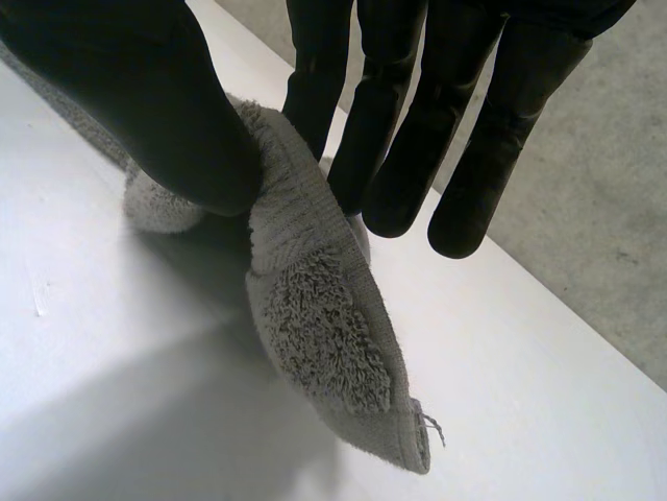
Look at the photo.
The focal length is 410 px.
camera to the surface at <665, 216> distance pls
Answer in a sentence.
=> From the lens, the surface at <665, 216> is about 55.1 cm away.
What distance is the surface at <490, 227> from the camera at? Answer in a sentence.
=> Along the camera's viewing axis, the surface at <490, 227> is 67.3 cm out.
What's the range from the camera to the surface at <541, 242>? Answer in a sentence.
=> Along the camera's viewing axis, the surface at <541, 242> is 63.8 cm out.
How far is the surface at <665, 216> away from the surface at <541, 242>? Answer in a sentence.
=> Measured in 3D, the distance from the surface at <665, 216> to the surface at <541, 242> is 15.6 cm.
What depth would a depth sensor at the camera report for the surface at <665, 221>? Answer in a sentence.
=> The surface at <665, 221> appears at a camera distance of 55.2 cm.
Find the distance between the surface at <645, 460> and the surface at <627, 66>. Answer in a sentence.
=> Measured point to point, the surface at <645, 460> and the surface at <627, 66> are 47.8 cm apart.
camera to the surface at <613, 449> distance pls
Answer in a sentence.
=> Relative to the camera, the surface at <613, 449> sits at a depth of 37.4 cm.
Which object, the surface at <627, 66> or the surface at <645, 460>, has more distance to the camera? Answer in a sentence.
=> Checking the surface at <627, 66> against the surface at <645, 460>, the farther from the camera turns out to be the surface at <627, 66>.
